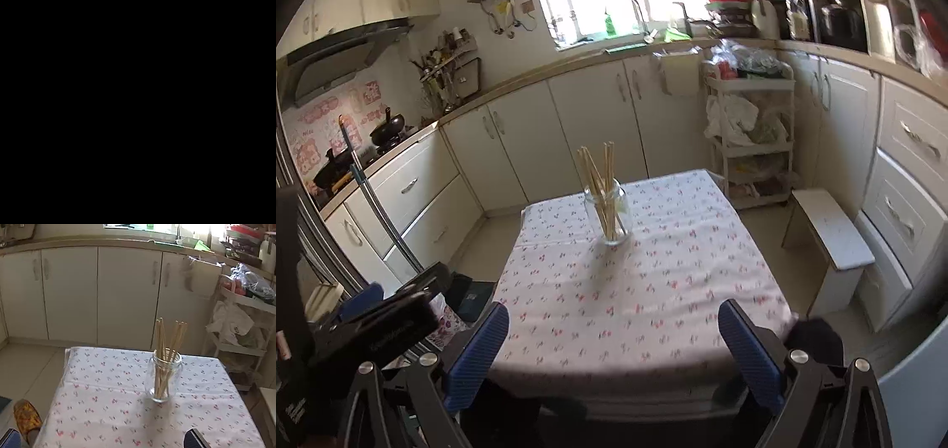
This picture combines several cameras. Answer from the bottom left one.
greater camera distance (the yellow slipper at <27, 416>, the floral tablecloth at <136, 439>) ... yellow slipper
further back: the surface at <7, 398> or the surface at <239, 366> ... surface at <239, 366>
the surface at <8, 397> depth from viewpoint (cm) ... 93.3
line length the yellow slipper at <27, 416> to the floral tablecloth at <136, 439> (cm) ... 55.2
